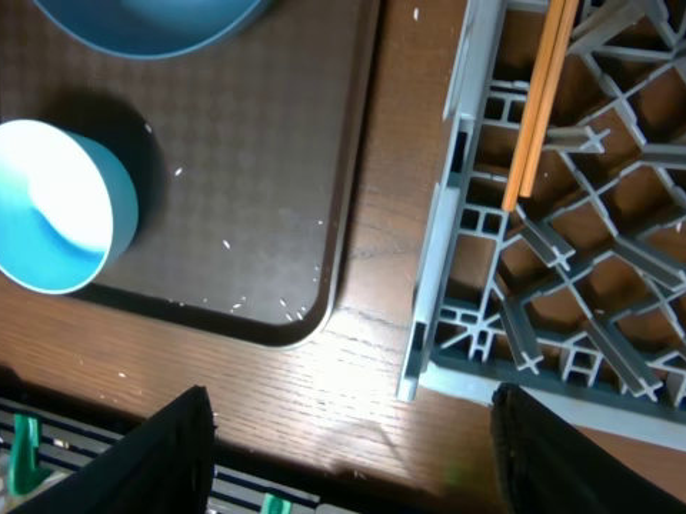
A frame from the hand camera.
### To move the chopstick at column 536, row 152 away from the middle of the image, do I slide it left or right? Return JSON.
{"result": "right"}

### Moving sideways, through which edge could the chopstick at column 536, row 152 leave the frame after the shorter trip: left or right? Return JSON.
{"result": "right"}

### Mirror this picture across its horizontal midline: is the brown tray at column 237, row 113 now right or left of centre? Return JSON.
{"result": "left"}

